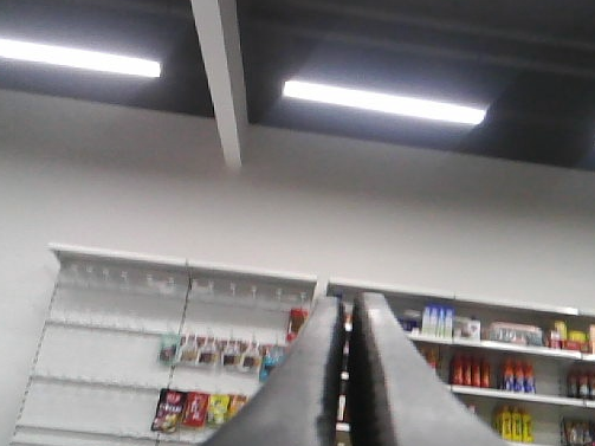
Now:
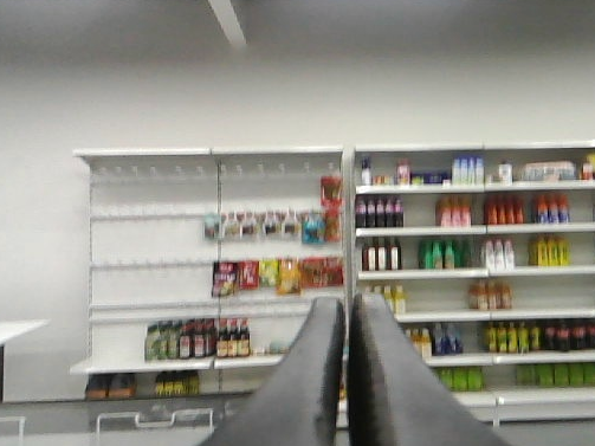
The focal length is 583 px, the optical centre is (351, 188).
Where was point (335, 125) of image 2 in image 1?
[313, 258]
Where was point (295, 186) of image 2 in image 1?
[263, 314]
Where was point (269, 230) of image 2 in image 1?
[227, 360]
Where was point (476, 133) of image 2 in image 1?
[448, 284]
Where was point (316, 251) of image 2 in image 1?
hidden
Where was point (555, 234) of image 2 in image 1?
[519, 405]
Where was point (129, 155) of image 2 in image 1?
[103, 257]
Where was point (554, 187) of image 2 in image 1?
[521, 350]
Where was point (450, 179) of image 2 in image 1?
[419, 327]
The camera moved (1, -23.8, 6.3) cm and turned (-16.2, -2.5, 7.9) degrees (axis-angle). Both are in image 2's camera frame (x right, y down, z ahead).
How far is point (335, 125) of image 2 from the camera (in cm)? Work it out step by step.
Same point in image 1: (313, 258)
Lens distortion: small
With the camera's turn undone = (313, 258) rotated by (16.2, 2.5, -7.9) degrees = (337, 95)
Shift in y = 95 - 125 = -30 px
Pixels from centre = 95 - 188 = -93 px
Depth = (focal length * move down - pixels from centre * move ahead) / shift = (583 * (-23.8) - (-93) * 6.3) / (-30) = (-13875.4 - (-585.9)) / (-30) = -13289.5 / (-30) = 443.0 cm
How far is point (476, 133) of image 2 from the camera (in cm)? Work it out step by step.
Same point in image 1: (448, 284)
Lens distortion: small
With the camera's turn undone = (448, 284) rotated by (16.2, 2.5, -7.9) degrees = (475, 102)
Shift in y = 102 - 133 = -31 px
Pixels from centre = 102 - 188 = -86 px
Depth = (focal length * move down - pixels from centre * move ahead) / shift = (583 * (-23.8) - (-86) * 6.3) / (-31) = (-13875.4 - (-541.8)) / (-31) = -13333.6 / (-31) = 430.1 cm
